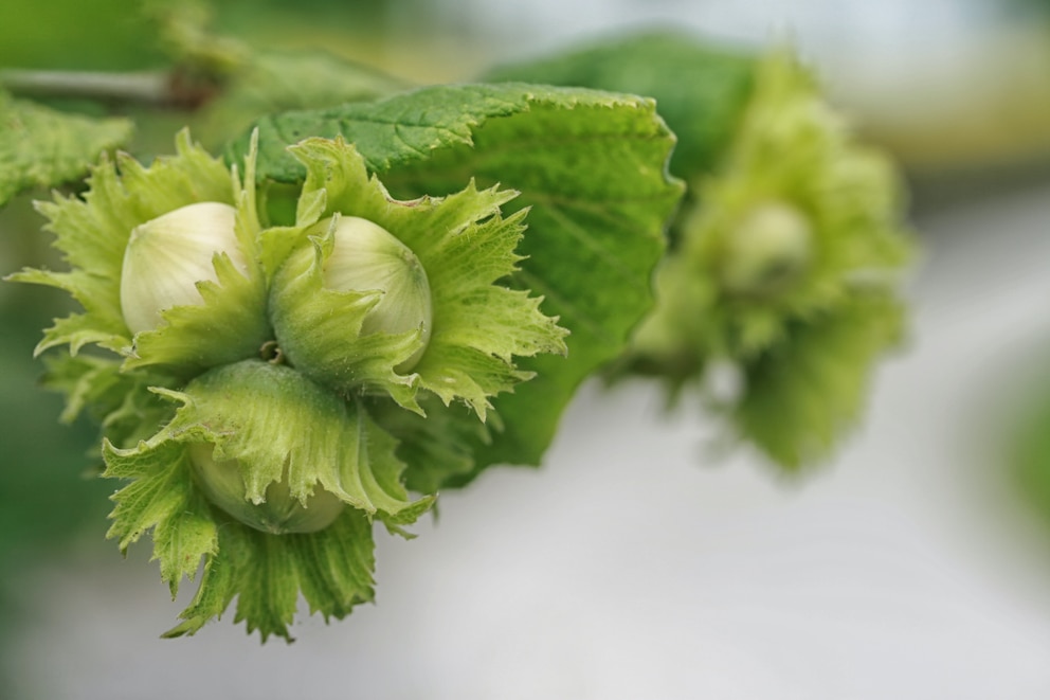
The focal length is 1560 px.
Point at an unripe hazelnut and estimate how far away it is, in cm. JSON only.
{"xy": [274, 503], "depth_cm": 16.0}
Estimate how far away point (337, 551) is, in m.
0.168
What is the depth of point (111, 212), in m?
0.170
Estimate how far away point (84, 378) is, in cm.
17.4
